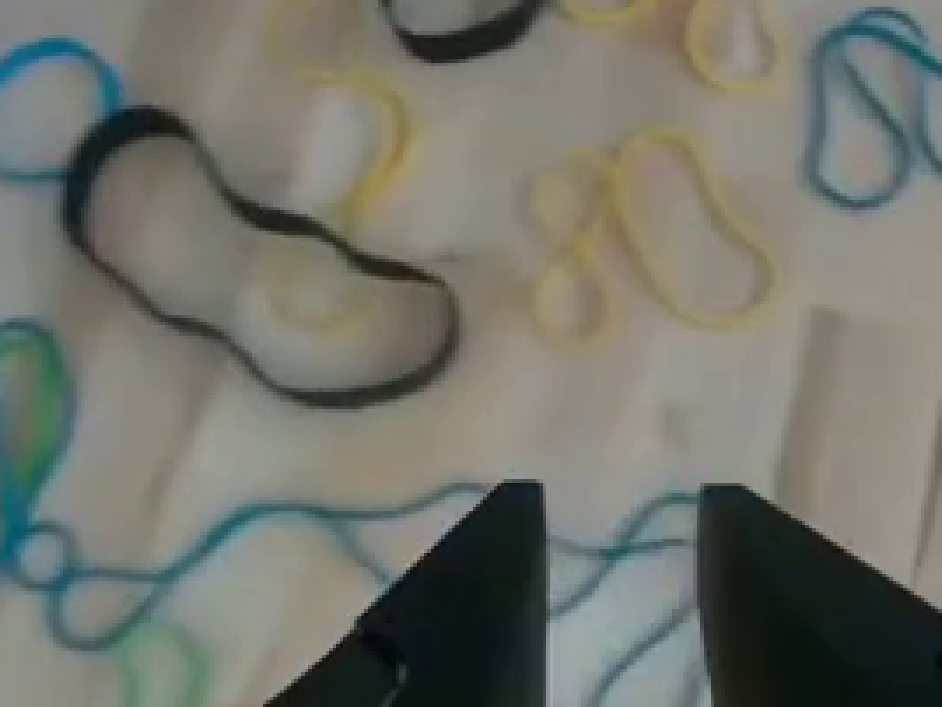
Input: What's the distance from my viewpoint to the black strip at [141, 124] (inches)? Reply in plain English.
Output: The distance between the lens and the black strip at [141, 124] is 15.7in.
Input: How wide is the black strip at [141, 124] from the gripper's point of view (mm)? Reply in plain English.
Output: The black strip at [141, 124] has a width of 50mm.
